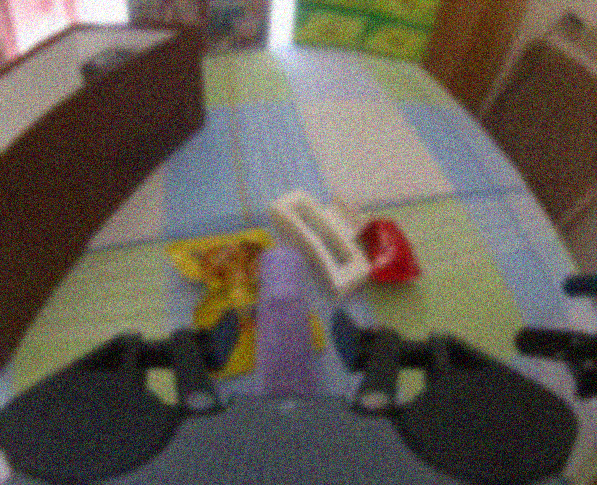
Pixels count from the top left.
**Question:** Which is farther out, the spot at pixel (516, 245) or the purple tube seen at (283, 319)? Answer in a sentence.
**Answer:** The spot at pixel (516, 245) is deeper.

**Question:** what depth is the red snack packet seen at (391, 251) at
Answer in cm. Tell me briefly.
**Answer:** About 20.6 centimetres from the camera.

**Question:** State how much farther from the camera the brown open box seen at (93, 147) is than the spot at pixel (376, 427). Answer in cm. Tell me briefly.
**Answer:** by 11.9 centimetres

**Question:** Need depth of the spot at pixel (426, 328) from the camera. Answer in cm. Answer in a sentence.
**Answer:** Its depth is about 20.6 centimetres.

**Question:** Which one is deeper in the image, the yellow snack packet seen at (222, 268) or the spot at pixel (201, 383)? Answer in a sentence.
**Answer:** That's the yellow snack packet seen at (222, 268).

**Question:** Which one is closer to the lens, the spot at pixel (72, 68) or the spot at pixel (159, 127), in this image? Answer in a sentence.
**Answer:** The spot at pixel (159, 127) sits closer.

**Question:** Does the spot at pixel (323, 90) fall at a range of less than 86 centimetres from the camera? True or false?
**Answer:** true

